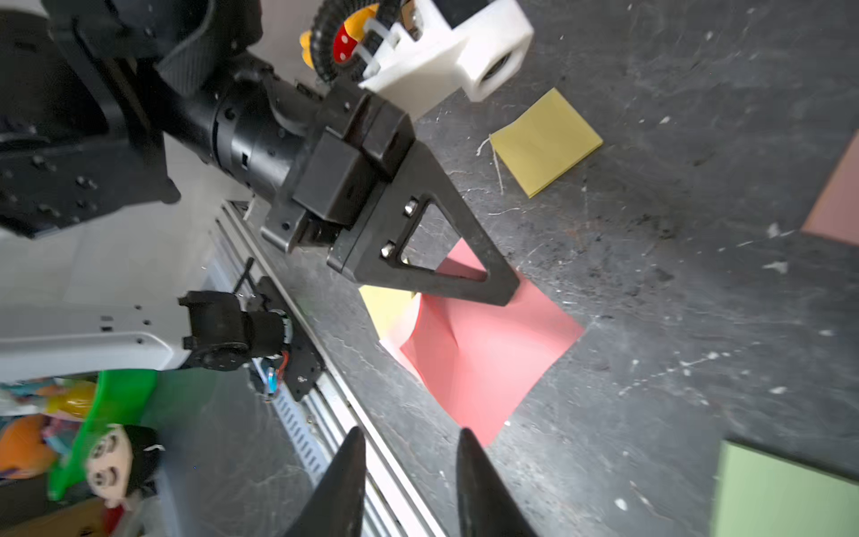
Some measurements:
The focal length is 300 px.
Reading the image from its left edge, does the thin green page at (x=756, y=489) come later than the pink page at (x=478, y=351)?
(A) no
(B) yes

B

Knock the pink page at (x=478, y=351) into the thin green page at (x=756, y=489): which way does the thin green page at (x=756, y=489) go on camera, right or left?
(A) right
(B) left

A

